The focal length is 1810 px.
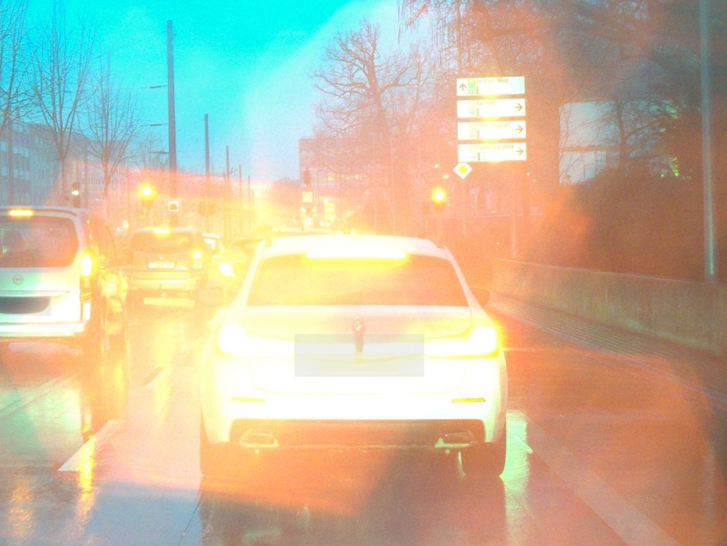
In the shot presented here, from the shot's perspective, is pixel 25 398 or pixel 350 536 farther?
pixel 25 398

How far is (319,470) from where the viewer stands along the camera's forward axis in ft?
32.8

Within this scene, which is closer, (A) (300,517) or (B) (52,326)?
(A) (300,517)

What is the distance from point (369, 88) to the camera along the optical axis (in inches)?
1844

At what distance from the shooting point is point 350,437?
1002 cm

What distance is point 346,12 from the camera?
153ft

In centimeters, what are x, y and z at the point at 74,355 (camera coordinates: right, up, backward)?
(-323, -92, -2022)

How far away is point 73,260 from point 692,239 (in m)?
12.7

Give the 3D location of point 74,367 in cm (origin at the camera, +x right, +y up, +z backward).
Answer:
(-323, -105, -2028)

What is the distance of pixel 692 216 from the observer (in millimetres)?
29621

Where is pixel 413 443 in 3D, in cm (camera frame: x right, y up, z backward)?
(28, -94, -1001)

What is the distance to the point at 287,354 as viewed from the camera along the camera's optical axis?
10062mm

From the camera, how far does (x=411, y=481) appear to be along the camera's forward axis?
9.99m

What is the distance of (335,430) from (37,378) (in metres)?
10.8

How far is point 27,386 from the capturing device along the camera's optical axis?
20.2 meters

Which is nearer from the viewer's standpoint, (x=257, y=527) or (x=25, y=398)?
(x=257, y=527)

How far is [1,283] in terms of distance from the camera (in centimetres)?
2024

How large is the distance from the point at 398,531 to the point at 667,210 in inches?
814

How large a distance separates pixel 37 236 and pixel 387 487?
10925 millimetres

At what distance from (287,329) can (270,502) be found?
3.10ft

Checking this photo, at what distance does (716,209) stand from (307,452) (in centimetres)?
1868
